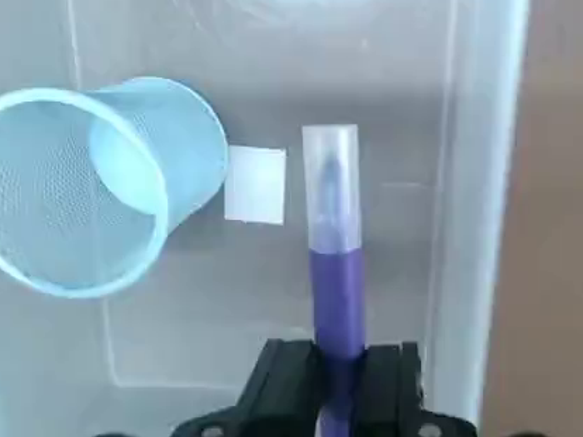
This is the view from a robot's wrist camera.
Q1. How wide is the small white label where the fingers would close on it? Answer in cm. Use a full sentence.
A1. Measured across, the small white label comes to 3.5 cm.

